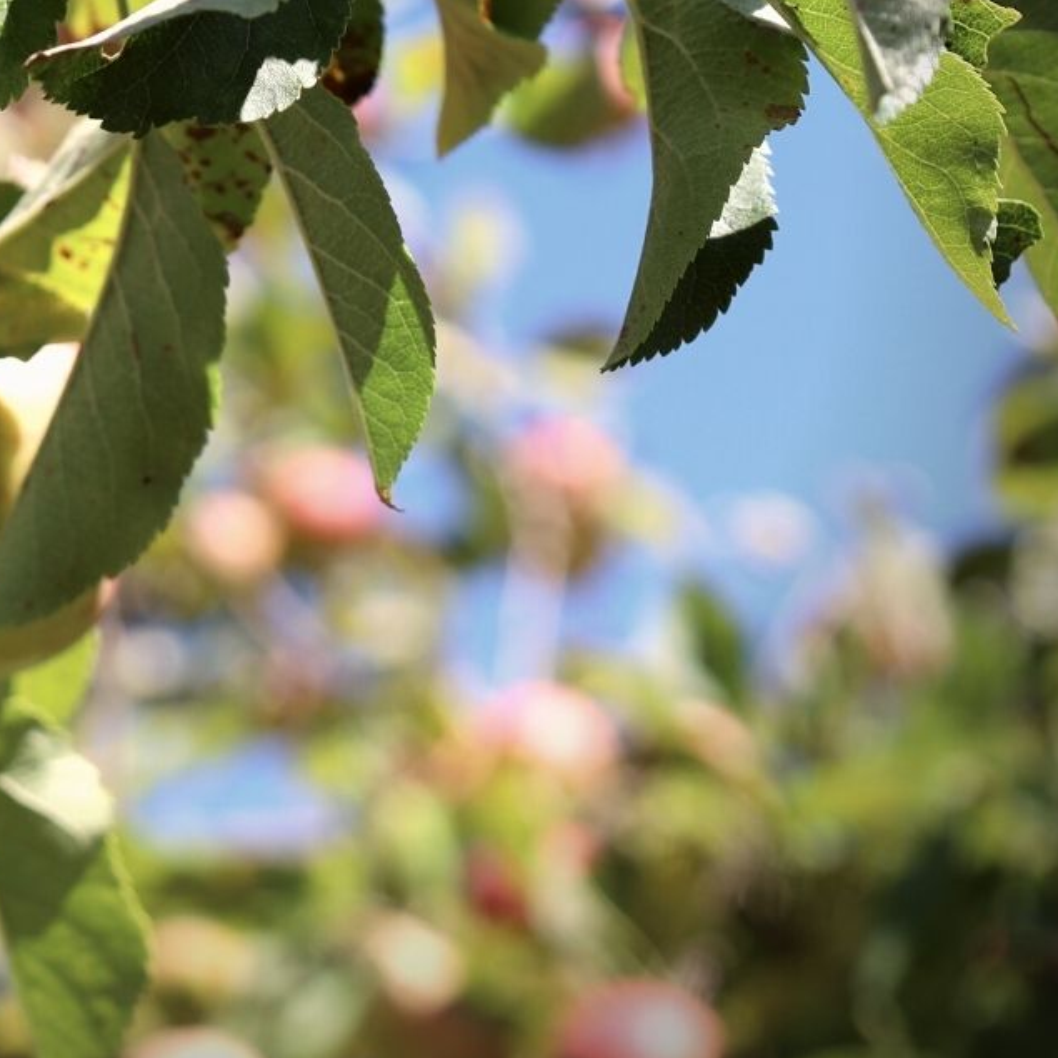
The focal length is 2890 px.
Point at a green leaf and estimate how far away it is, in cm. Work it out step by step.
Position in the image: (119, 410)
Edges: (32, 620), (180, 167)
Size in the image = sqrt((180 - 32)^2 + (620 - 167)^2) = 477 px
True size: about 7.7 cm
Depth = focal length * true size / size in the image = 2890 * 7.7 / 477 = 46.7 cm
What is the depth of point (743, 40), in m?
0.43
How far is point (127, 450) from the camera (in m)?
0.47
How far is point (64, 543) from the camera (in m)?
0.46
